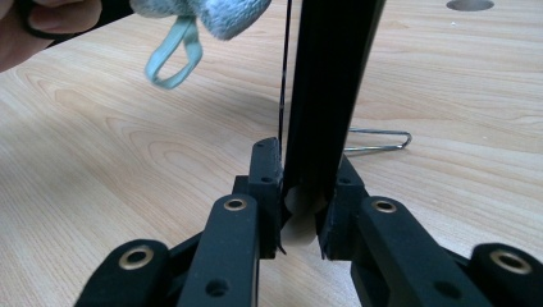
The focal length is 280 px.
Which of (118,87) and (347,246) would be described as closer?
(347,246)

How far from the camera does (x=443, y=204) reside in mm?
149

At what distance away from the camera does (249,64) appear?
307 millimetres

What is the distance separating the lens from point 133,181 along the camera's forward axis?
197mm

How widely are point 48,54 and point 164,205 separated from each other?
433 millimetres

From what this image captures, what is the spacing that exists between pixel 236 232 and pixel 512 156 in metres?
0.185

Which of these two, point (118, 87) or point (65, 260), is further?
point (118, 87)

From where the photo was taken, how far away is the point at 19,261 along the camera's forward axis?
160mm

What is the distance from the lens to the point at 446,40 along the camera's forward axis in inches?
11.19

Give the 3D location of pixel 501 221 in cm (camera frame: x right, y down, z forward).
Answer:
(11.4, 3.4, 13.7)

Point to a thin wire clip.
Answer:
[377, 142]

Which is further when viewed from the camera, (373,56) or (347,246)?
(373,56)

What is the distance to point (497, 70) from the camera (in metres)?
0.232

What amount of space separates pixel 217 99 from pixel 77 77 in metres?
0.221

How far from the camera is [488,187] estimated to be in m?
0.152

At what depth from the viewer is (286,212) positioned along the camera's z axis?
8.1 cm

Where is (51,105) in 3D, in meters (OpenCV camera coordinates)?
(-0.242, -0.053, 0.304)

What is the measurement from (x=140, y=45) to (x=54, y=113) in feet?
0.549
